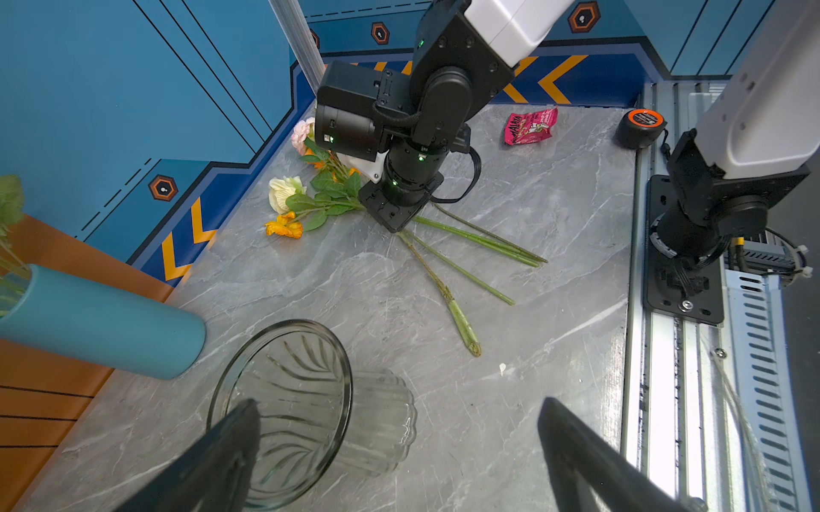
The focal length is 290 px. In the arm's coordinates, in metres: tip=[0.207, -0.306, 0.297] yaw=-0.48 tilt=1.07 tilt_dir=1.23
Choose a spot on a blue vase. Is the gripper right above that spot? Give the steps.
Blue vase: pixel (72, 317)
Where the gripper would land: (458, 444)
Gap right in the image ≈ -0.404 m
Gap up in the image ≈ 0.114 m
Image right, in the arm's axes = (cos(yaw), sin(yaw)) = (cos(-0.48), sin(-0.48)) = (0.887, -0.462)
Image up, in the arm's axes = (-sin(yaw), cos(yaw)) = (0.462, 0.887)
Move = gap right * image right + gap up * image up = -0.404 * (0.887, -0.462) + 0.114 * (0.462, 0.887) = (-0.306, 0.288) m
Target = tip + move = (0.207, -0.306) + (-0.306, 0.288) = (-0.099, -0.018) m
Distance to move = sqrt((-0.306)^2 + 0.288^2) = 0.420 m
Lined up (within 0.02 m)? 0.420 >= 0.02, so no
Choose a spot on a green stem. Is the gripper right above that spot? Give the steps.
Green stem: pixel (414, 237)
Where the gripper would land: (458, 444)
Gap right in the image ≈ -0.039 m
Gap up in the image ≈ 0.267 m
Image right, in the arm's axes = (cos(yaw), sin(yaw)) = (cos(-0.48), sin(-0.48)) = (0.887, -0.462)
Image up, in the arm's axes = (-sin(yaw), cos(yaw)) = (0.462, 0.887)
Move = gap right * image right + gap up * image up = -0.039 * (0.887, -0.462) + 0.267 * (0.462, 0.887) = (0.089, 0.255) m
Target = tip + move = (0.207, -0.306) + (0.089, 0.255) = (0.296, -0.051) m
Distance to move = sqrt(0.089^2 + 0.255^2) = 0.270 m
Lined up (within 0.02 m)? 0.270 >= 0.02, so no
